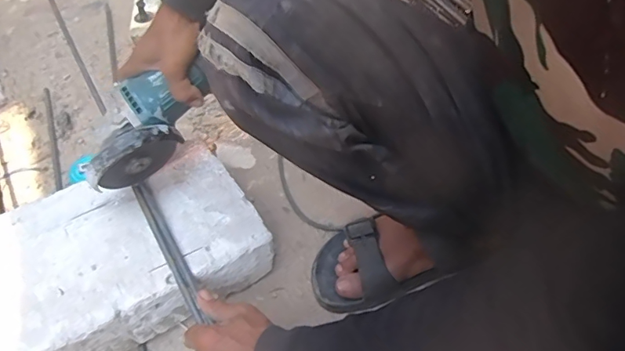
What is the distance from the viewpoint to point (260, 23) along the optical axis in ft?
1.003

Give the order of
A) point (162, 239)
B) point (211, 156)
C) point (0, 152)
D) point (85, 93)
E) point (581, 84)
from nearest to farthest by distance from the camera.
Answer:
point (581, 84), point (162, 239), point (211, 156), point (0, 152), point (85, 93)

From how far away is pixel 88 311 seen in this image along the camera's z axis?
45.9 cm

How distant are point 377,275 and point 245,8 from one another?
365 mm

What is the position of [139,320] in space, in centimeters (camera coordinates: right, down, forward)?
(-19.3, 16.1, 48.7)

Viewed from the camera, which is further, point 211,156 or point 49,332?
point 211,156

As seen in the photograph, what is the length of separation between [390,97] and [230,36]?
0.416ft

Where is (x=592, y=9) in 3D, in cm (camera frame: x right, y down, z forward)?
(12.5, -7.4, 21.9)

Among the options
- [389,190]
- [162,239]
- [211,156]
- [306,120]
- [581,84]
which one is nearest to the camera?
[581,84]

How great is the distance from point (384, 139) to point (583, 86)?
0.152 meters

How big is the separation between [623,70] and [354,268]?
41.5 cm

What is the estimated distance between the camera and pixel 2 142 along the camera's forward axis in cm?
74.7

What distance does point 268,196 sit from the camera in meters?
0.683

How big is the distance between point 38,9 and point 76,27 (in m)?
0.137

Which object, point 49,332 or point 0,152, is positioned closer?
point 49,332

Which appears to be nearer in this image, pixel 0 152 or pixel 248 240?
pixel 248 240

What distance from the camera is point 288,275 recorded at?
0.600 m

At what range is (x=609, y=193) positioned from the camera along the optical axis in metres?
0.264

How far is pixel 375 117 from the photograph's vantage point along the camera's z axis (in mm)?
358

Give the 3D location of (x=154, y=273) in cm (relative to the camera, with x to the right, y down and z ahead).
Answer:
(-17.5, 10.9, 49.1)

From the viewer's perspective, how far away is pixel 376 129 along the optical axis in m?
0.365

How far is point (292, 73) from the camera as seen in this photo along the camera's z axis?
322mm

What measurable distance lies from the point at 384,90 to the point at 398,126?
3.2 cm
